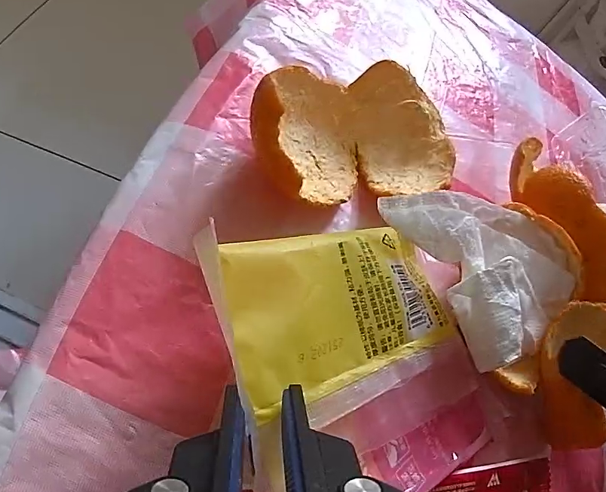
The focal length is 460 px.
Relative to the camera, the point at 465,388 sits at a depth of one hundred sixty-four millimetres.
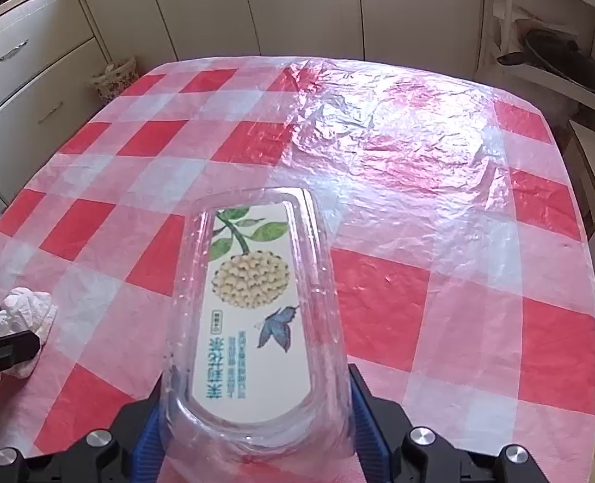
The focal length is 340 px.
Relative to the camera, the point at 434,270 sits at a depth of one hundred sixty-five millimetres.
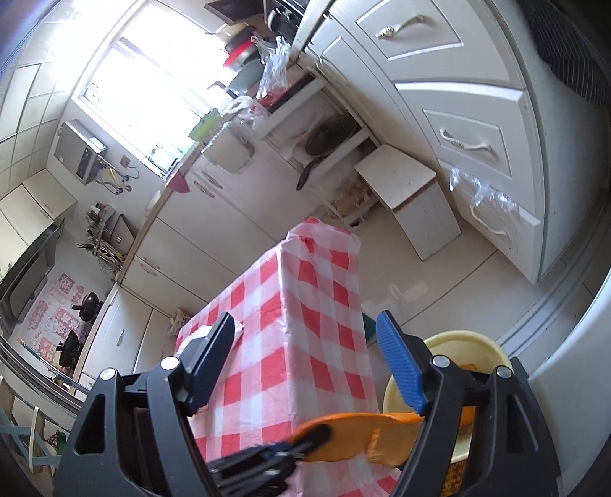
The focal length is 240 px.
Relative to the camera, the point at 272,295 sits at a depth of four hundred twenty-one millimetres.
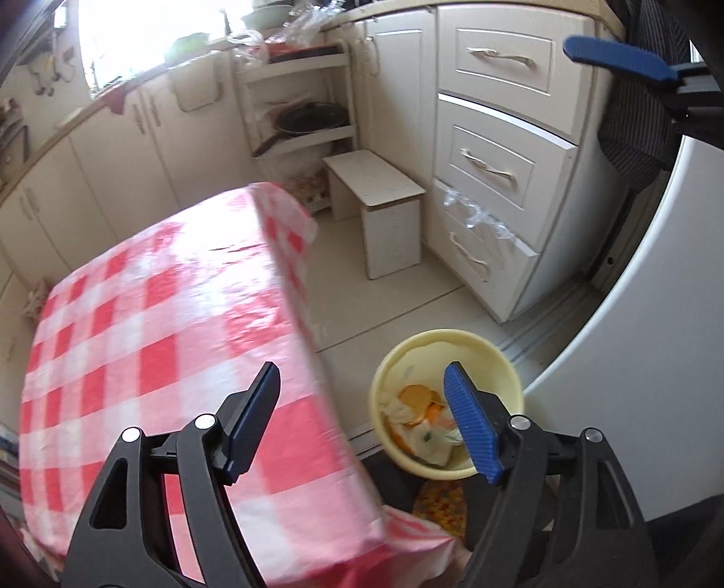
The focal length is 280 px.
Relative to the camera, the point at 189,434 sits at a depth of sixty-two millimetres.
